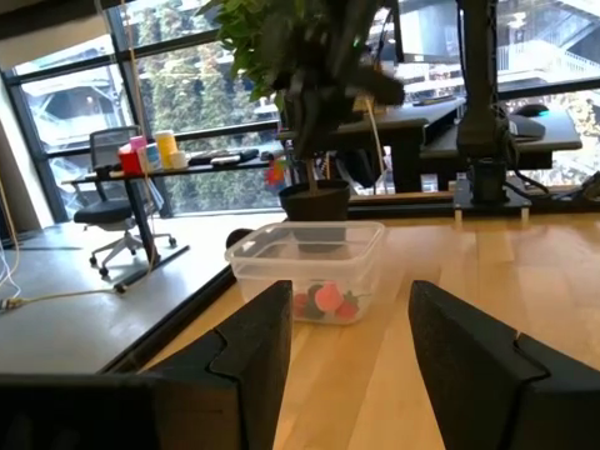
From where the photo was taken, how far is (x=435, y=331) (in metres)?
0.086

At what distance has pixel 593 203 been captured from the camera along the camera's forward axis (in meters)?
0.643

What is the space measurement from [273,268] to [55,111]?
4.210m

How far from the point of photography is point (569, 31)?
7.498ft

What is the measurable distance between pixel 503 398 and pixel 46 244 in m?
4.616

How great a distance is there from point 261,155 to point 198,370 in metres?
2.238

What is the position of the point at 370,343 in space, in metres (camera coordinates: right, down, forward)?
(0.073, 0.121, 0.412)

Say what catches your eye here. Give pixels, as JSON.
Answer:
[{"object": "box", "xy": [308, 260]}]

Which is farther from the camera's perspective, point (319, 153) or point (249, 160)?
point (249, 160)

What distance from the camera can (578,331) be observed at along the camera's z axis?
373mm

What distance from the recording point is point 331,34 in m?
0.413

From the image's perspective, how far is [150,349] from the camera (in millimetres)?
449

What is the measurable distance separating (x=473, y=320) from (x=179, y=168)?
93.93 inches

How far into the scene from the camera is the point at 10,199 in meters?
3.899

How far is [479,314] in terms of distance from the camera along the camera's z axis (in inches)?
3.23

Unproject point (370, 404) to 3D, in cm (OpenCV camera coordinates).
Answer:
(5.9, 14.8, 33.0)

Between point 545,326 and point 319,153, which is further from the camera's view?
point 319,153

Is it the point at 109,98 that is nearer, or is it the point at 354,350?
the point at 354,350
